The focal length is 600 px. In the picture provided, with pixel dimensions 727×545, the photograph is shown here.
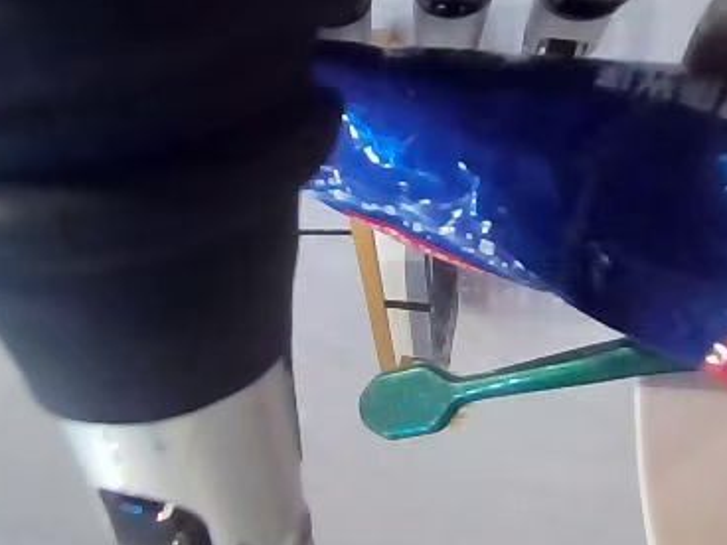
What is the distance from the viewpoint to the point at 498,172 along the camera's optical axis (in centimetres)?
9.5

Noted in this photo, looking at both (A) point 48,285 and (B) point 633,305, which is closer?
(A) point 48,285

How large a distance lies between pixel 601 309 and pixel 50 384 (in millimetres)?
75

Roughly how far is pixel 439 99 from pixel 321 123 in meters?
0.04

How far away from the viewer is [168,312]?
0.205ft

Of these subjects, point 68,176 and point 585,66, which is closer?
point 68,176

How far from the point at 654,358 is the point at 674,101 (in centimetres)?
4.8

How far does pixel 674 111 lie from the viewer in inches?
3.28

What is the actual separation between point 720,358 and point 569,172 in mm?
33

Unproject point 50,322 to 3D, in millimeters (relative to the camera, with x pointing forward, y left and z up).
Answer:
(61, 33, -5)

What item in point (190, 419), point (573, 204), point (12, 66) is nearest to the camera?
point (12, 66)

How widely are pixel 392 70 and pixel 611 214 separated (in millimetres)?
45

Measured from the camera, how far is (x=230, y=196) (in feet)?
0.20

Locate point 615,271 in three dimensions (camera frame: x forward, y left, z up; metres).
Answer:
(0.087, -0.036, 0.000)

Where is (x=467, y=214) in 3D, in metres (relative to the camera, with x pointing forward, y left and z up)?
(0.100, -0.017, 0.010)

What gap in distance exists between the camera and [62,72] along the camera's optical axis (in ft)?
0.15

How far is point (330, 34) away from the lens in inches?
4.78

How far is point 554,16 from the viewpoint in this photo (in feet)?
0.46

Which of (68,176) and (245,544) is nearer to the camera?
(68,176)

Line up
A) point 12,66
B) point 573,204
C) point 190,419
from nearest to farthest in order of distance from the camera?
point 12,66 → point 190,419 → point 573,204

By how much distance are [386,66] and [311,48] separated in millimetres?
43

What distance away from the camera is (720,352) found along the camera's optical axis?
82mm

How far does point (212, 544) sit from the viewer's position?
7.5 centimetres
